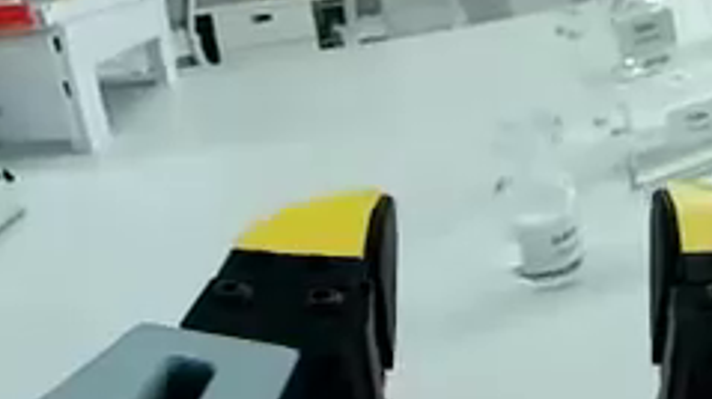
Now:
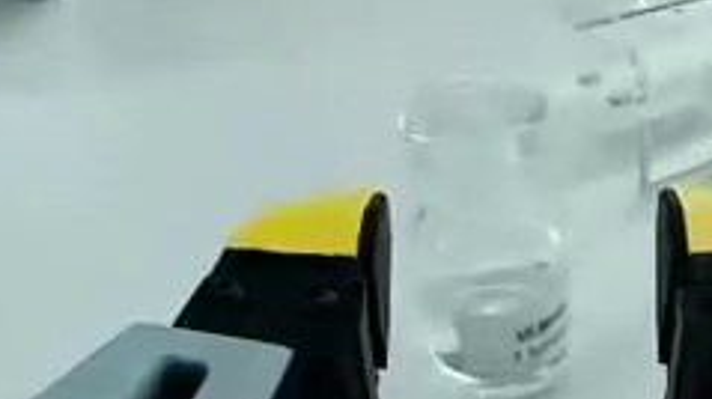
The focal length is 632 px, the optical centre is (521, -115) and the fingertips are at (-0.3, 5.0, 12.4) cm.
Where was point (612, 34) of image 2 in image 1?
[619, 93]
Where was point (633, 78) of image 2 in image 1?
[623, 121]
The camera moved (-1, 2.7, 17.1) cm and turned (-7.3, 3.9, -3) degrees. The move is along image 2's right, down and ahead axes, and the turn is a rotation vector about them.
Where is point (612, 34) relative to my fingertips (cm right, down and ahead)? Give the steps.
Match in image 1: (619, 93)
Lens distortion: too large to triangulate
Depth: about 29.0 cm
Right of the camera: about 4.3 cm
Down from the camera: about 7.0 cm
From the fingertips = (right, down, depth) - fingertips = (4.3, 7.0, 29.0) - (-0.3, 5.0, 12.4) = (4.6, 2.0, 16.6) cm
Between the fingers? no
